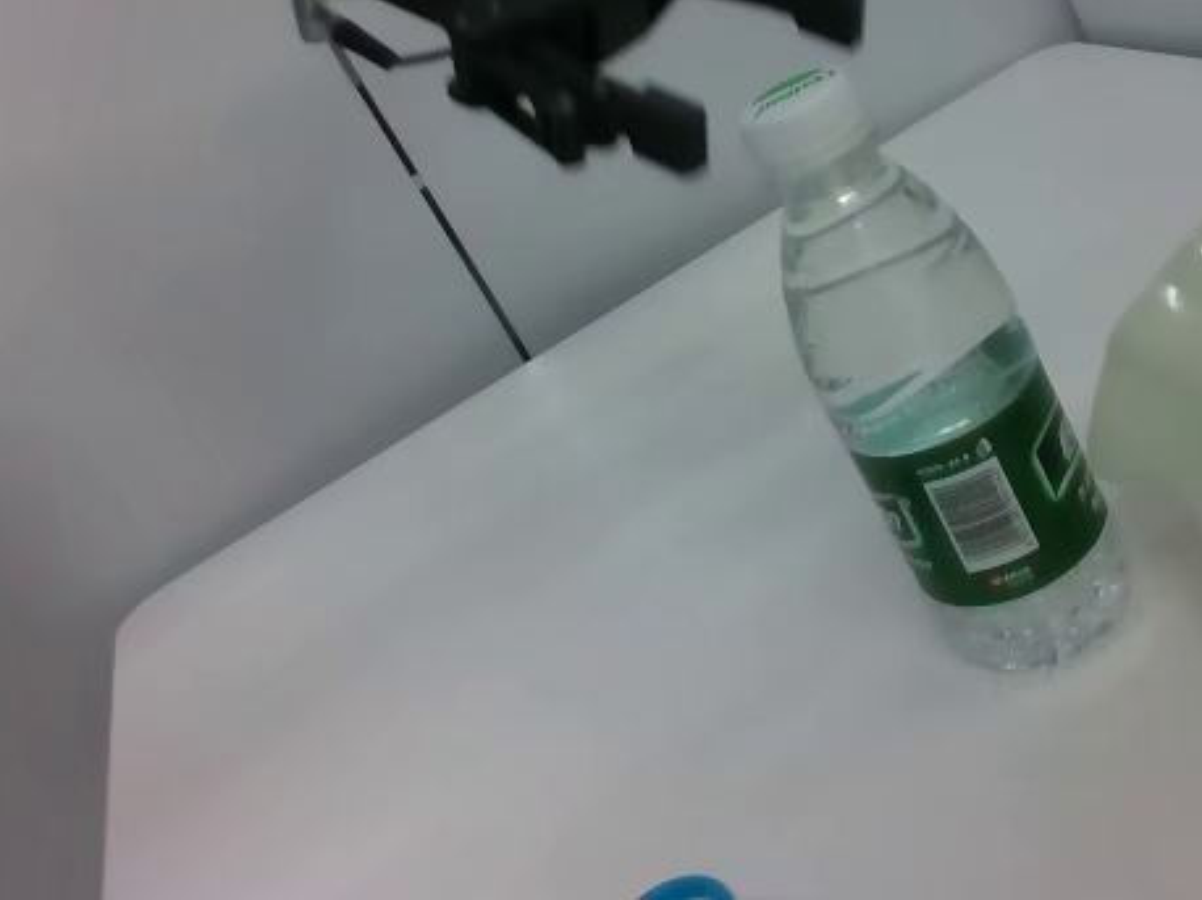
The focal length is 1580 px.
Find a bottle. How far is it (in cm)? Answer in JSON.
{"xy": [956, 431], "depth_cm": 41.6}
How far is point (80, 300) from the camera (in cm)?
79.1
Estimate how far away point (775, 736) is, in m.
0.478
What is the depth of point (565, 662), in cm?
56.9
